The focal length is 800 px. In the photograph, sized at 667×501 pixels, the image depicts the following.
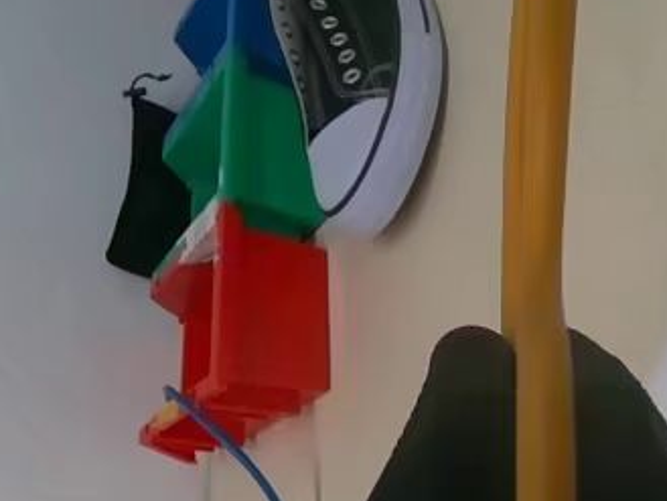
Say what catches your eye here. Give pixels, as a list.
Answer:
- wire (536, 171)

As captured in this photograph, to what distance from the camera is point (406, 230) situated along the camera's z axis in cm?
44.5

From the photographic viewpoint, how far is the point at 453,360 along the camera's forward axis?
0.231ft

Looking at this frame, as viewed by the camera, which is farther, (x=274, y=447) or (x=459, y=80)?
(x=274, y=447)

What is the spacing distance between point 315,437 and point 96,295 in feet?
0.80

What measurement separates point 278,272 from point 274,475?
13.8 centimetres

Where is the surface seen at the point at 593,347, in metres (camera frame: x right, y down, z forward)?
(0.024, 0.009, 0.071)

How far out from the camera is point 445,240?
16.11 inches

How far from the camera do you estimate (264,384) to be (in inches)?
18.15

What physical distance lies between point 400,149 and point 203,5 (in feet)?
1.03

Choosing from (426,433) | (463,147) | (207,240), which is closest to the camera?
(426,433)

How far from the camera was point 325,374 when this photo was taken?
0.49 meters

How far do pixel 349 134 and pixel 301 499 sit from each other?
0.22 meters

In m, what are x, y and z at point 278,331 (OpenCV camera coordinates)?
(-0.031, 0.048, 0.481)

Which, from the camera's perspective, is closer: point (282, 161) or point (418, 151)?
point (418, 151)

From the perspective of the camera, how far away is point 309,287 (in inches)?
19.93

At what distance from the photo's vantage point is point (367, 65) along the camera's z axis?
1.439ft

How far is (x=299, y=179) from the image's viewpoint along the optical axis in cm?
53.6
